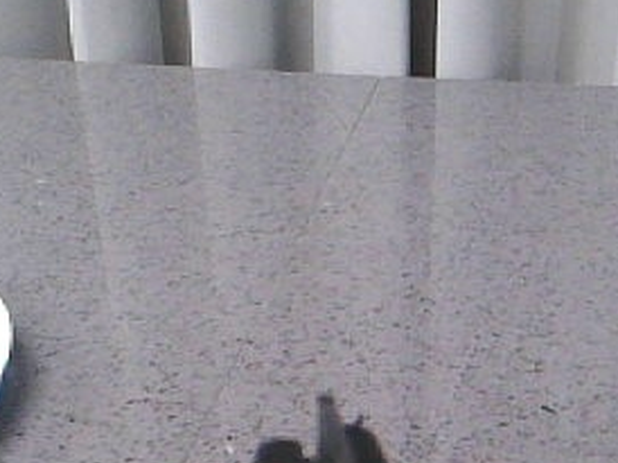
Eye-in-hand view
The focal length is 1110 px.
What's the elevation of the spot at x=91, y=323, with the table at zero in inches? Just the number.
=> 0.0
